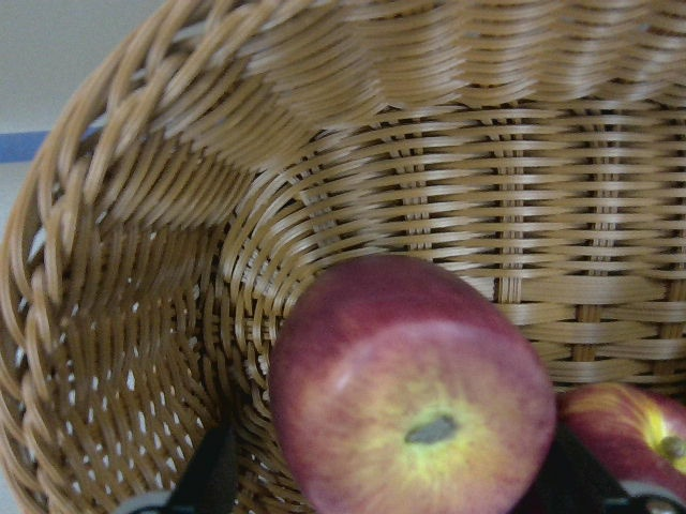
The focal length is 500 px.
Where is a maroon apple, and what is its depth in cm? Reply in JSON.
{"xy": [413, 398], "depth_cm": 11.8}
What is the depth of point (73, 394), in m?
0.138
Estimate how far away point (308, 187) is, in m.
0.173
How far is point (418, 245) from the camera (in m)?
0.178
